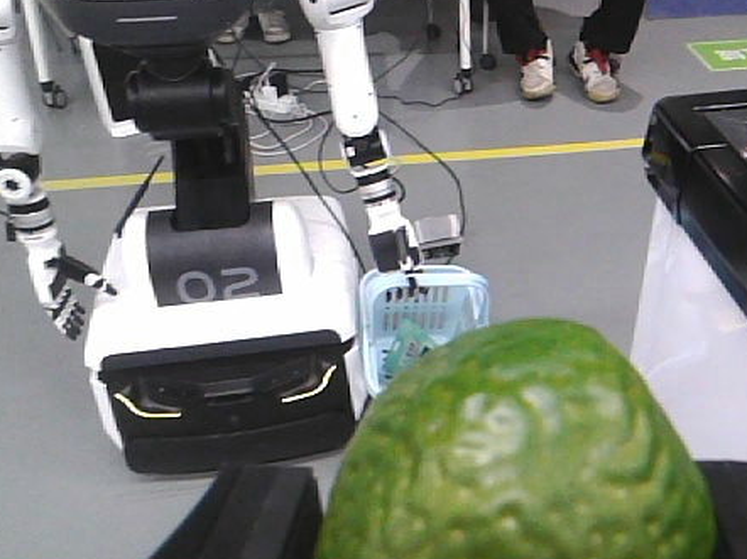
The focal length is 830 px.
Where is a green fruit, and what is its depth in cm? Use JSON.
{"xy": [514, 546], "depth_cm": 9.2}
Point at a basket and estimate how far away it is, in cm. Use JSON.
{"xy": [418, 309], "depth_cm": 153.8}
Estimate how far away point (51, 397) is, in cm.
180.7
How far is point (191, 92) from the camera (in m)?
1.307
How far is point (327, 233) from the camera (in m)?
1.674
